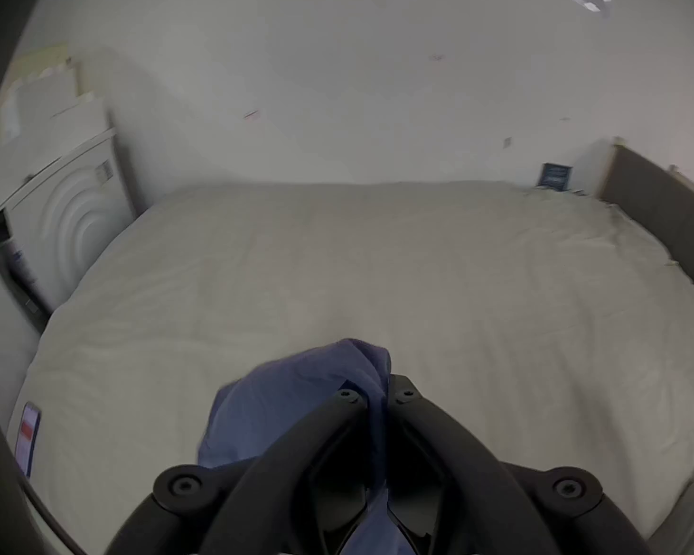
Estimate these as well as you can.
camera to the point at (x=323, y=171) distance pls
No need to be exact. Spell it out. ninety-five centimetres
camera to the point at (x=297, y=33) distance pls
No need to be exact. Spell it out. sixty-two centimetres
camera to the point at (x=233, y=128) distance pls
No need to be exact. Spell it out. eighty-three centimetres
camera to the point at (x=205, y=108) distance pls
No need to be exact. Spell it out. seventy-eight centimetres
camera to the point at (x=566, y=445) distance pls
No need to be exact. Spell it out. twenty-six centimetres
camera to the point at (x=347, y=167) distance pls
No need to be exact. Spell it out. ninety-four centimetres
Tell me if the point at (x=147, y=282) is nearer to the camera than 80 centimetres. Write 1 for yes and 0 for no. 1
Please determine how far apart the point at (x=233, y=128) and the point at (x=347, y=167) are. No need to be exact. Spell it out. forty-six centimetres
